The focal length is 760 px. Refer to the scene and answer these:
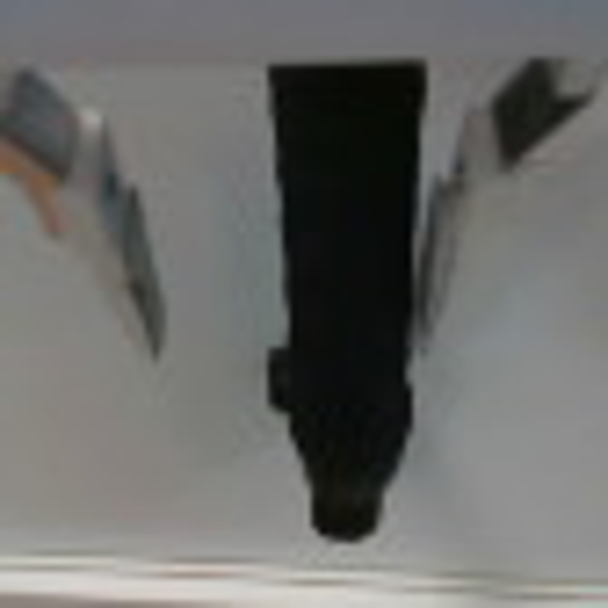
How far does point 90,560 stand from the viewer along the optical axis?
1.019 feet

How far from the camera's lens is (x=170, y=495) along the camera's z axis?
0.292 metres

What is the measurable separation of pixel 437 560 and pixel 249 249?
6.00 inches

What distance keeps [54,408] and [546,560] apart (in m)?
0.195

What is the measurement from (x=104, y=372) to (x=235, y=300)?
0.056 metres

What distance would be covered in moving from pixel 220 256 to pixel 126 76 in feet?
0.195

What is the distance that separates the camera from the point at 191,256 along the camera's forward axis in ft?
0.770

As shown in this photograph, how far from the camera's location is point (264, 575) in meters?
0.308

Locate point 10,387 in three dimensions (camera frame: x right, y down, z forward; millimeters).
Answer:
(-106, 29, 270)

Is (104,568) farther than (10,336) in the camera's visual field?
Yes

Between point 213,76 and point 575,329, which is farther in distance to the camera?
point 575,329

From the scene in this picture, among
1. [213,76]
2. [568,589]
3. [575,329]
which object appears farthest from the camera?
[568,589]

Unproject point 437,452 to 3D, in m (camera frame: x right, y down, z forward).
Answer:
(0.045, 0.053, 0.273)

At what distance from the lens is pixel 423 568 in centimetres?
30.3

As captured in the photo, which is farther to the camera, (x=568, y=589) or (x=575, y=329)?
(x=568, y=589)

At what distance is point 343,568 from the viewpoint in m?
0.306

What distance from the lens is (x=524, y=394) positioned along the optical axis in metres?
0.257

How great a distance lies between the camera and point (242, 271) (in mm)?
237

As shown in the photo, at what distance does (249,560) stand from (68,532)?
7.3 cm

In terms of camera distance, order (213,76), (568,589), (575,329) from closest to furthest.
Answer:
(213,76), (575,329), (568,589)

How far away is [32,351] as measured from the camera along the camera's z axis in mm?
260

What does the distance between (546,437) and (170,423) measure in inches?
5.22

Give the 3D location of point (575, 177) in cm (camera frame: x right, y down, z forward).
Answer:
(7.4, -3.6, 21.6)
